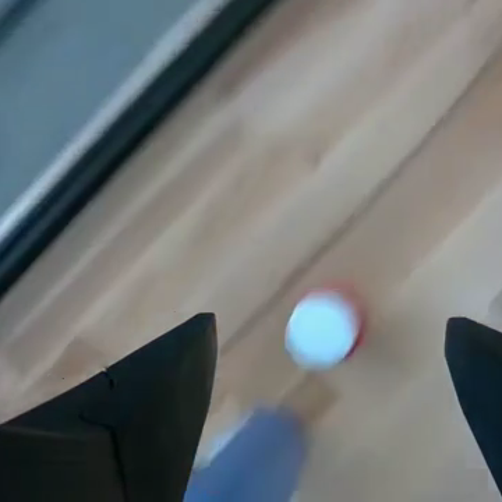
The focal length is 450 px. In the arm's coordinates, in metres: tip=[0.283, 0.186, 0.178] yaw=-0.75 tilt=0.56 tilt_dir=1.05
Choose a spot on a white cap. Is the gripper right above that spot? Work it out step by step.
White cap: at (322, 325)
Going straight down, the gripper lands at: (343, 337)
Gap right in the image ≈ -0.008 m
Gap up in the image ≈ 0.005 m
Image right, in the arm's axes = (cos(yaw), sin(yaw)) = (cos(-0.75), sin(-0.75)) = (0.732, -0.682)
Image up, in the arm's axes = (-sin(yaw), cos(yaw)) = (0.682, 0.732)
Move = gap right × image right + gap up × image up = -0.008 × (0.732, -0.682) + 0.005 × (0.682, 0.732) = (-0.002, 0.009) m
New position = tip + move = (0.283, 0.186) + (-0.002, 0.009) = (0.281, 0.195) m
Length of the move = √((-0.002)² + 0.009²) = 0.009 m
Lined up (within 0.02 m)? 0.009 < 0.02, so yes
